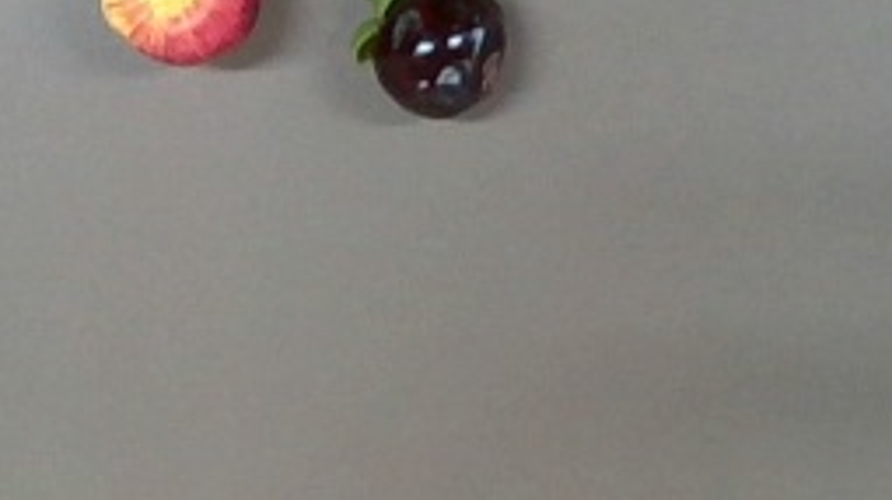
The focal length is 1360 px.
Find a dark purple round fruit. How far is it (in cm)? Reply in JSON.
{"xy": [432, 40], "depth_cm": 56.9}
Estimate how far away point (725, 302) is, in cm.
63.0
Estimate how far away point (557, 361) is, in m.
0.642
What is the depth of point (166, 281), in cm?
65.2
